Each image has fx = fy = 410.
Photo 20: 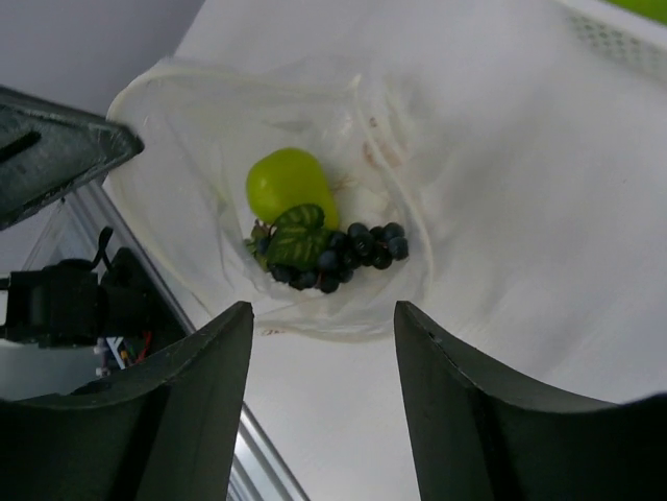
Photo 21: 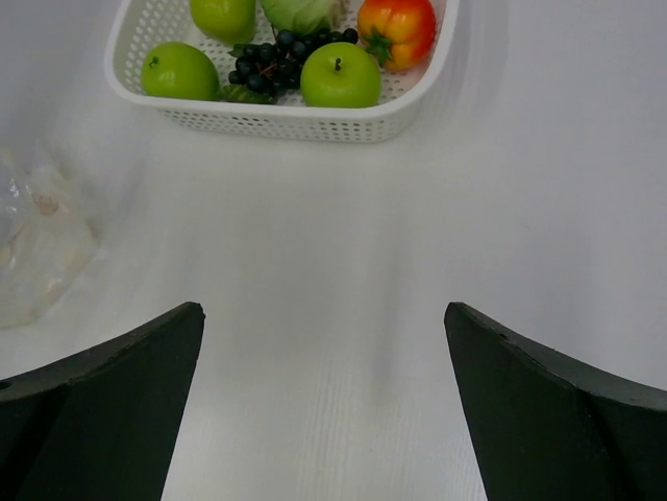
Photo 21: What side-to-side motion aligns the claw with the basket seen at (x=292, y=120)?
left: 3.5cm
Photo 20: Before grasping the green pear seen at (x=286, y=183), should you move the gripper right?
no
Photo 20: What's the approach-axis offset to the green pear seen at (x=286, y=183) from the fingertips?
19.2cm
